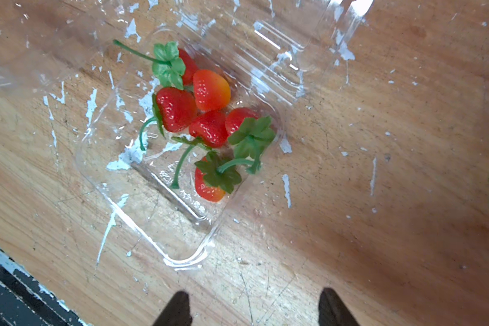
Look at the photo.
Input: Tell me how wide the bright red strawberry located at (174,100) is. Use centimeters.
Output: 2.1 cm
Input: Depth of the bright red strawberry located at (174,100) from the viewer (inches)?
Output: 6.6 in
